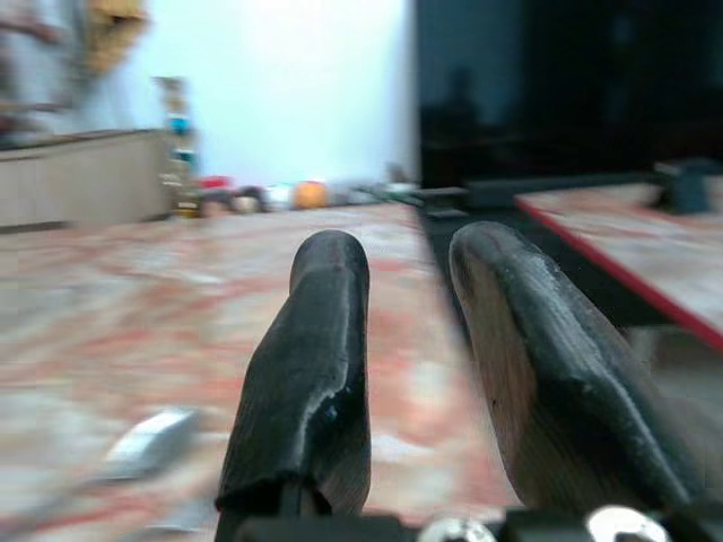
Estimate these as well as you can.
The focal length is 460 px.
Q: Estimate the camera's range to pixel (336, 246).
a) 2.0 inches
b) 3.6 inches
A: b) 3.6 inches
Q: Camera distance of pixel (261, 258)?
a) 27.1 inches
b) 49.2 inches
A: a) 27.1 inches
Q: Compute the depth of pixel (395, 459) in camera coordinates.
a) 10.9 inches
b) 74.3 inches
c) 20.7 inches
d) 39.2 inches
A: a) 10.9 inches
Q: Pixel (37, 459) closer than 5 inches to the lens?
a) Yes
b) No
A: b) No
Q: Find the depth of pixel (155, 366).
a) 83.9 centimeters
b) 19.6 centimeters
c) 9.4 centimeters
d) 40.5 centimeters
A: d) 40.5 centimeters
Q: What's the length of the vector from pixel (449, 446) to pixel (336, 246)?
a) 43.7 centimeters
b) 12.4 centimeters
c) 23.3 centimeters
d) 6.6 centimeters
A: c) 23.3 centimeters
